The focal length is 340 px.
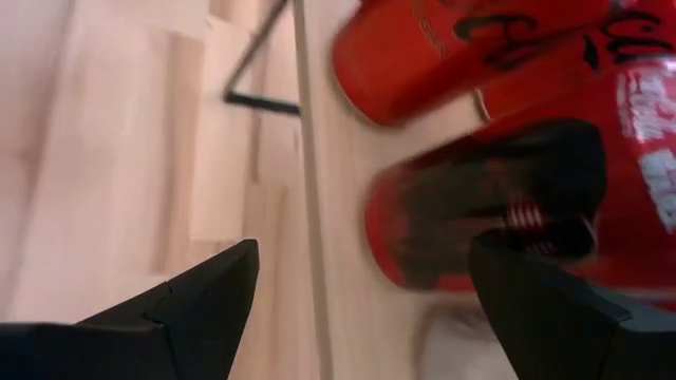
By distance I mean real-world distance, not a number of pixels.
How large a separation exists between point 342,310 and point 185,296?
92mm

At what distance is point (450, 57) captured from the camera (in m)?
0.13

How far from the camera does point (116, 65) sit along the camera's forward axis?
259 mm

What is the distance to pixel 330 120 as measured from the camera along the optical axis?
0.17 metres

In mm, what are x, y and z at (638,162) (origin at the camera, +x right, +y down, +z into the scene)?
(72, -7, 81)

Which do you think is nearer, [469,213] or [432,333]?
[469,213]

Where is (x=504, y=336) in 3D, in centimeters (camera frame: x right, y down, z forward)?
(4.4, 3.8, 8.9)

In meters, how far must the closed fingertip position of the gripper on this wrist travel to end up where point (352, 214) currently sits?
0.05

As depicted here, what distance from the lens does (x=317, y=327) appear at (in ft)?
0.49

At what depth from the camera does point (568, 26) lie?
0.11 m

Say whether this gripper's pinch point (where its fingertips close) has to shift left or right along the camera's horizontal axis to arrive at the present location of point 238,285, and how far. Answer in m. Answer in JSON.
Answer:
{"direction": "left", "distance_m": 0.036}

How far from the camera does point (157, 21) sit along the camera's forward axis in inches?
11.20

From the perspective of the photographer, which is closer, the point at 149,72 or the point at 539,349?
the point at 539,349

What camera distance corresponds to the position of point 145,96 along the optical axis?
0.27m

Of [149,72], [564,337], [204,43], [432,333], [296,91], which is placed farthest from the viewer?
[296,91]

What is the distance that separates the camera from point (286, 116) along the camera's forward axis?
13.03 inches

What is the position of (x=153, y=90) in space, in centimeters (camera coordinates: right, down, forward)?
(-14.3, -8.0, 27.0)

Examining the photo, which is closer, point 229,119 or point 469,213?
point 469,213

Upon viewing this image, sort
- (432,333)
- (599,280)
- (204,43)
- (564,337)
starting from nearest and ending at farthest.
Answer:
1. (564,337)
2. (599,280)
3. (432,333)
4. (204,43)

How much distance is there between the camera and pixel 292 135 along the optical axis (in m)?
0.33

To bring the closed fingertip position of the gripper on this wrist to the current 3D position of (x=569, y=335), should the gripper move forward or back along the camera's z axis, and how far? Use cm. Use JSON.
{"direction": "back", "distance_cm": 4.2}

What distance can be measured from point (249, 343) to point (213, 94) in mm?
208

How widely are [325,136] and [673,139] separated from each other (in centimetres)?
12.1

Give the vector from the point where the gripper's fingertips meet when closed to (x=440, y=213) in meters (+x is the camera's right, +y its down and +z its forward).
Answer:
(0.028, -0.011, 0.016)

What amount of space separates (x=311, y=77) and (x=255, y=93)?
0.16m

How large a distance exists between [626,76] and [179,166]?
0.873 ft

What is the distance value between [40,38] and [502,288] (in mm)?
318
